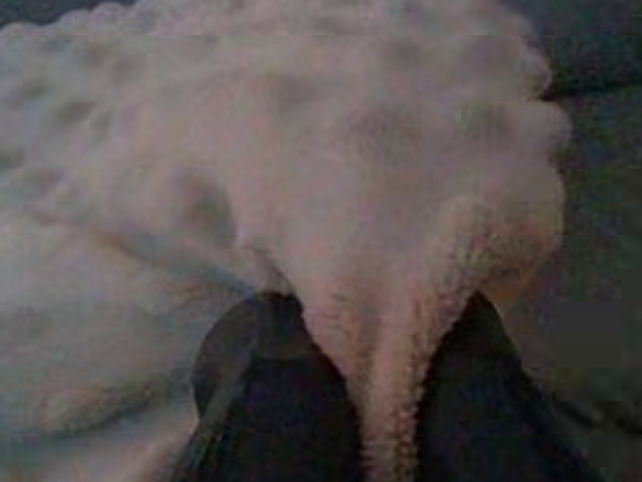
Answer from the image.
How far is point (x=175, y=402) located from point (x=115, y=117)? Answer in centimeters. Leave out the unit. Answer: 6.4
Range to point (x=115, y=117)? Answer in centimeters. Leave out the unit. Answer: 14.6
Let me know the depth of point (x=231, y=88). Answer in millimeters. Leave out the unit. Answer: 115
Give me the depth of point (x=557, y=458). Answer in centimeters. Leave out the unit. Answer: 6.3
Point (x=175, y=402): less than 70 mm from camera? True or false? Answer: False
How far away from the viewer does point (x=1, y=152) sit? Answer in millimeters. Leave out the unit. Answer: 158
